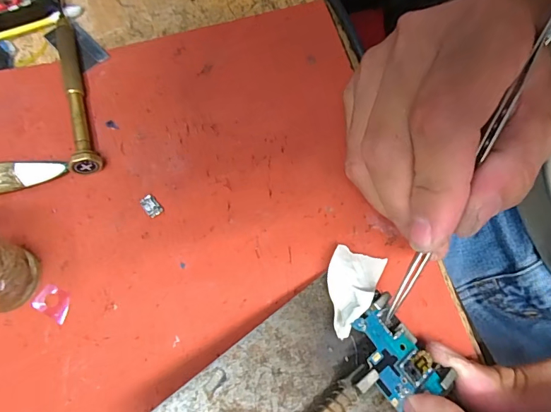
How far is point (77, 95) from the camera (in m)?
0.194
